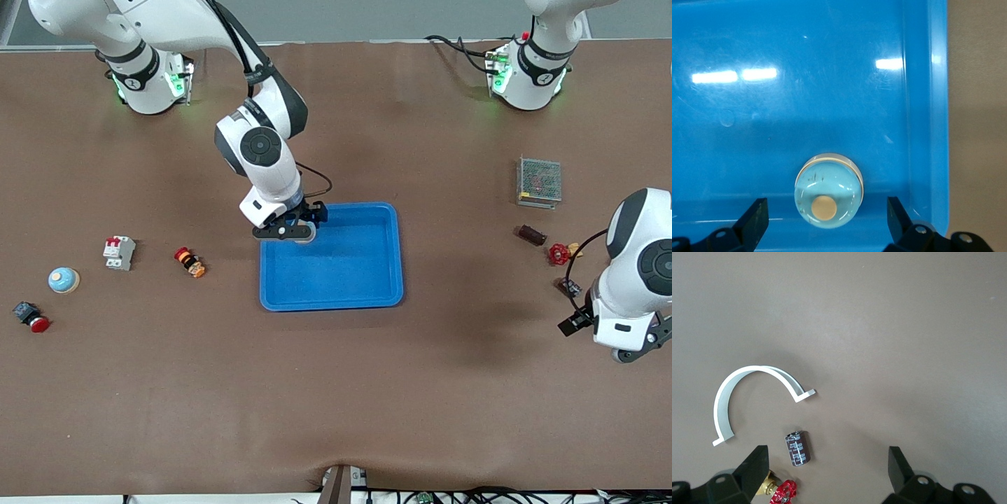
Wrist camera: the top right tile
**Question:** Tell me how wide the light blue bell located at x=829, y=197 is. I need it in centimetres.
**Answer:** 5.8 cm

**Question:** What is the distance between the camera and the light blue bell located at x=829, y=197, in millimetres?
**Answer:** 159 mm

